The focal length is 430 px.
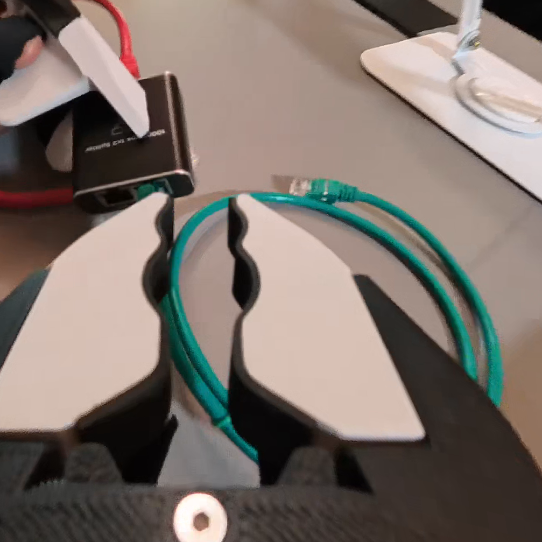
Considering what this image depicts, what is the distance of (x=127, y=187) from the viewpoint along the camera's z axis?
174 mm

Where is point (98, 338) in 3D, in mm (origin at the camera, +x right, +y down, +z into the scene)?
(-32, 12, 77)

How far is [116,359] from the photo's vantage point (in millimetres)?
74

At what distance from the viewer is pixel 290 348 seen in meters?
0.082

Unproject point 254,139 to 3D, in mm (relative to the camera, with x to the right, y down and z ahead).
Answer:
(-14, -95, 301)

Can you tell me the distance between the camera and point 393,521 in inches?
2.28

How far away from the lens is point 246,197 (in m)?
0.124

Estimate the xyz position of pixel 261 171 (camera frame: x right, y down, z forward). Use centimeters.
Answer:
(-0.8, -6.7, 28.4)

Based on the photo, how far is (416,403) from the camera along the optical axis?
0.076 m

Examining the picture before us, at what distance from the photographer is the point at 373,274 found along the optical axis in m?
0.262

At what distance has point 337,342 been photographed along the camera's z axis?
0.276ft

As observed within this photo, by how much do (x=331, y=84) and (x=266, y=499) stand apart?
1.213 feet

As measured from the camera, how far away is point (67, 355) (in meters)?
0.073

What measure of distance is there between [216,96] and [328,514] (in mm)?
311
